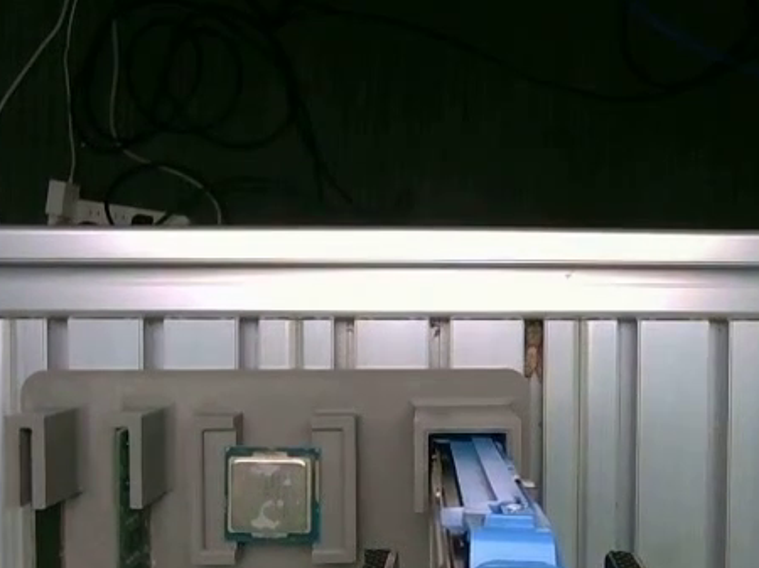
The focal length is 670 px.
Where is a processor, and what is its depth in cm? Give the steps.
Location: (270, 494)
Edge pixels: (225, 495), (319, 495)
Size in the image = 319 - 225 = 94 px
Actual size: about 3.7 cm
Depth = focal length * actual size / size in the image = 670 * 3.7 / 94 = 26.4 cm
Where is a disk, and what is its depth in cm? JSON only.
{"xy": [493, 487], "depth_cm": 17.1}
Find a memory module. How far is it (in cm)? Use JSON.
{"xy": [130, 555], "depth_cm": 25.1}
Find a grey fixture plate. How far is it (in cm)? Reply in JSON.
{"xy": [376, 398], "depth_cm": 27.3}
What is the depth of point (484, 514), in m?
0.143
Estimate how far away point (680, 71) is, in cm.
111.5
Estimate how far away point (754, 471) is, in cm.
28.7
